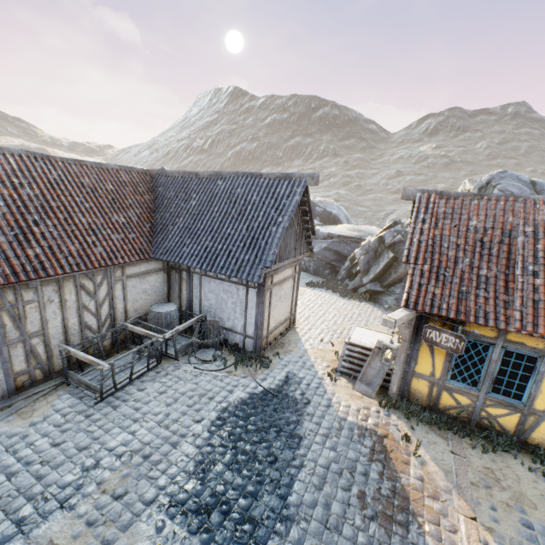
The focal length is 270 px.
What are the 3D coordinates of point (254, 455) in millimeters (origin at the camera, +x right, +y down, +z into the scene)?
(-369, 3874, 5788)

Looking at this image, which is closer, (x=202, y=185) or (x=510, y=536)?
(x=510, y=536)

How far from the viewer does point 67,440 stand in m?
5.79

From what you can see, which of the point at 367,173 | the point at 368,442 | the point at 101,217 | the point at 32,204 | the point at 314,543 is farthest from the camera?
the point at 367,173

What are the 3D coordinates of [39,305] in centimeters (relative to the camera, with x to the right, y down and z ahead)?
(-586, 82, 688)

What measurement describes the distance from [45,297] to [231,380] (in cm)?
536

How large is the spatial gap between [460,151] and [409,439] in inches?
3832

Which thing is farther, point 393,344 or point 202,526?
point 393,344

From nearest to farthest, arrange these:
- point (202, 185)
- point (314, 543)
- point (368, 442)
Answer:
1. point (314, 543)
2. point (368, 442)
3. point (202, 185)

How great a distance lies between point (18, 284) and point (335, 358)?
9.21 meters

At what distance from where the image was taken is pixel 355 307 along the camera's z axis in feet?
48.1

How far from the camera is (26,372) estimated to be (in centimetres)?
691

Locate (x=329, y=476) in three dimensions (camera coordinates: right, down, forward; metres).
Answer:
(1.14, 4.08, 5.48)

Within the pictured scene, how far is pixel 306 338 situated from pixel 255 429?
4.87 m

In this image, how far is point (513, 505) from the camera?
5.21 m

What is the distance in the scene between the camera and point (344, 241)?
20372 millimetres

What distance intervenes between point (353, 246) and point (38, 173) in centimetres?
1782

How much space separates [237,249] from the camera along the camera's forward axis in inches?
332

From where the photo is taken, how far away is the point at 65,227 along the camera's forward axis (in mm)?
7801

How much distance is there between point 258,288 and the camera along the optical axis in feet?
28.7

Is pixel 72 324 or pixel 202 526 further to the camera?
pixel 72 324

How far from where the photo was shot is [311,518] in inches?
186

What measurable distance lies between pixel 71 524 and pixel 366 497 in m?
5.05
